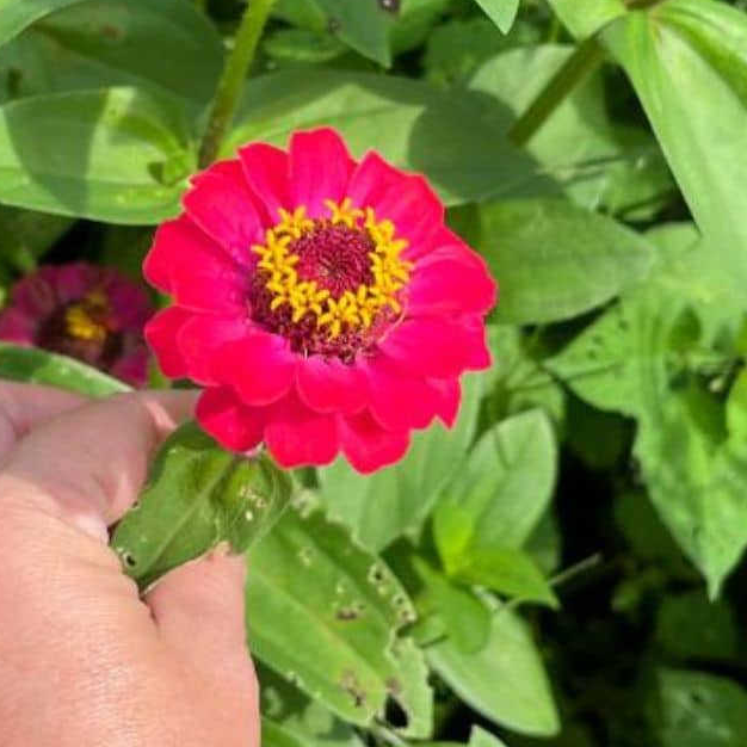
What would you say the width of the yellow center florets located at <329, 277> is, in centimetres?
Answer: 2.7 cm
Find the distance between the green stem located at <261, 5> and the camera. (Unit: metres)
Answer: 0.455 m
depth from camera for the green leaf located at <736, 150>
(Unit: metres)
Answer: 0.460 m
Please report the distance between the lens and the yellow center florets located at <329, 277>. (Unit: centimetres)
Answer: 39.1 cm
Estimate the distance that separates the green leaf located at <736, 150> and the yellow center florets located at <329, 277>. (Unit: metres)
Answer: 0.111 m
